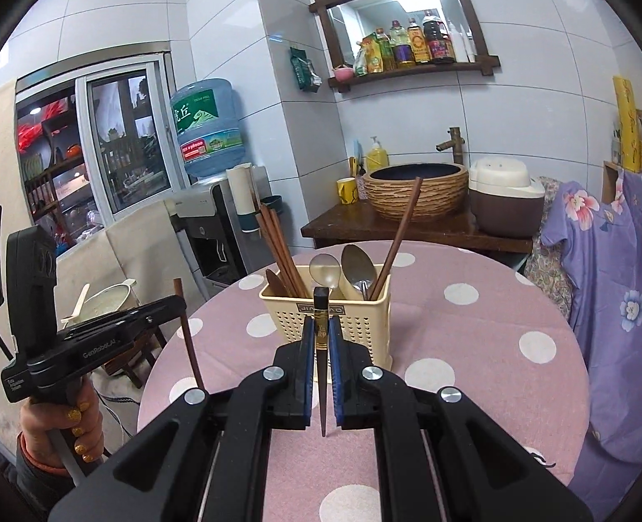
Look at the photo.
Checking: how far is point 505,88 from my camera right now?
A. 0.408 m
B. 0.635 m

B. 0.635 m

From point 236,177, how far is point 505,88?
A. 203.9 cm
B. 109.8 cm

B. 109.8 cm

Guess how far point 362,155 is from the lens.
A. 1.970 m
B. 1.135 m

B. 1.135 m

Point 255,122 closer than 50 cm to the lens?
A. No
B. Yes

A. No

